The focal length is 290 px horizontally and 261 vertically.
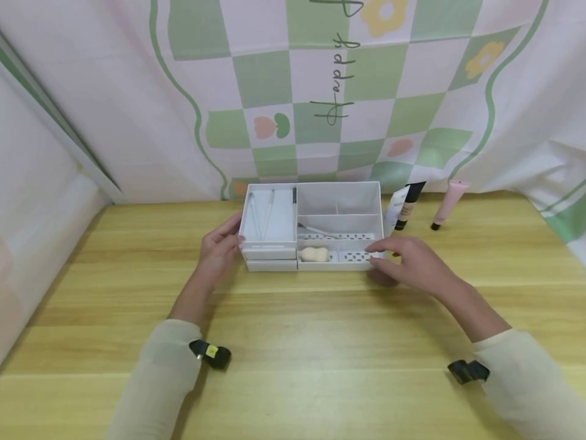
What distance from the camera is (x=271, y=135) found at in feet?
1.768

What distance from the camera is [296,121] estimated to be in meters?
0.518

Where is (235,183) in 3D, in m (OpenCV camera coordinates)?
(-0.129, -0.090, 0.656)

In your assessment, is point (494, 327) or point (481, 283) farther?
point (481, 283)

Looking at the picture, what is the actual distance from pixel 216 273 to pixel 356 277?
25.1 cm

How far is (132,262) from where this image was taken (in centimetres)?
58.6

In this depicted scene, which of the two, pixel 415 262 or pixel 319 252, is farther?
pixel 319 252

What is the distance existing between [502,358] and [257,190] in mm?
468

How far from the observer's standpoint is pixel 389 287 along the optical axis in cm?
51.9

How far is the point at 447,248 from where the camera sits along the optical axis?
22.98 inches

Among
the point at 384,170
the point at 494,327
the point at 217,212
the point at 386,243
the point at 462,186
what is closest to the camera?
the point at 494,327

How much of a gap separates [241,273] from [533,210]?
64.0 cm

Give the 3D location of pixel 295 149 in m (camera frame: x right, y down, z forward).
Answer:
(0.004, -0.153, 0.566)

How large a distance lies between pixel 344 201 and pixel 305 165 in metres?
0.115

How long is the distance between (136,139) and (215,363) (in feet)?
1.505

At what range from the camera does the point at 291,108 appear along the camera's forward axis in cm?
50.1

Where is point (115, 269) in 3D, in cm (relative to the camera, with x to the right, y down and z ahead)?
(-34.9, 10.8, 57.3)

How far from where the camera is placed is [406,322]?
47.3cm

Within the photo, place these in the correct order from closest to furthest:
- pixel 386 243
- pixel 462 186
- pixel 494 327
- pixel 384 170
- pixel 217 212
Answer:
pixel 494 327 → pixel 386 243 → pixel 462 186 → pixel 384 170 → pixel 217 212

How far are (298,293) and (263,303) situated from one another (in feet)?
0.211

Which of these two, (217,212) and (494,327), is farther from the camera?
(217,212)

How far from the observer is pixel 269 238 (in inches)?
19.70

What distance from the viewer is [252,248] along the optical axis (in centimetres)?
49.5
